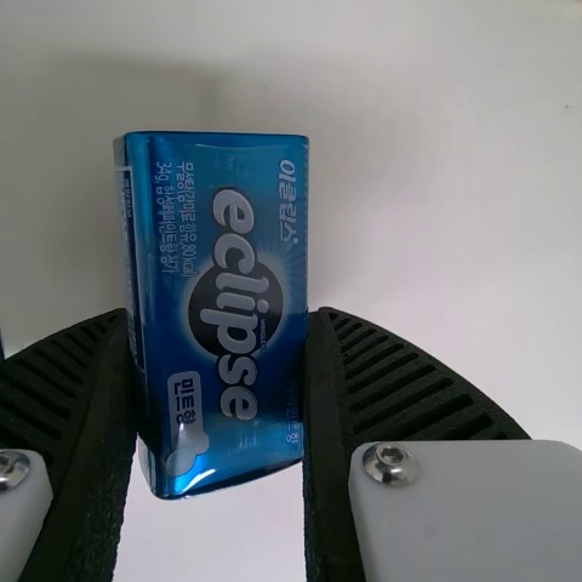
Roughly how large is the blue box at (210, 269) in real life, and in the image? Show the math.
Actual size ~ 7.2 cm
Endpoints: (210, 133), (210, 489)
Size in the image = 489 - 133 = 356 px
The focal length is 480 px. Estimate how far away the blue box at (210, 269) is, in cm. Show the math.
Depth = focal length * actual size / size in the image = 480 * 7.2 / 356 = 9.7 cm
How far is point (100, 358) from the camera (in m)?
0.094
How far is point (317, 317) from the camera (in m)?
0.113
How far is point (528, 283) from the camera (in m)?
0.175
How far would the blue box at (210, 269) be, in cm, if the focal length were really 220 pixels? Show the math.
Depth = focal length * actual size / size in the image = 220 * 7.2 / 356 = 4.4 cm
